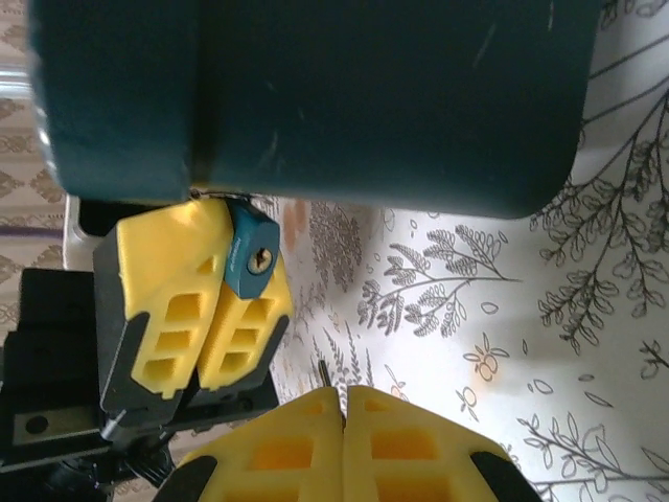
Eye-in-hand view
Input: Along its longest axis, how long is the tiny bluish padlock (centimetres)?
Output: 3 cm
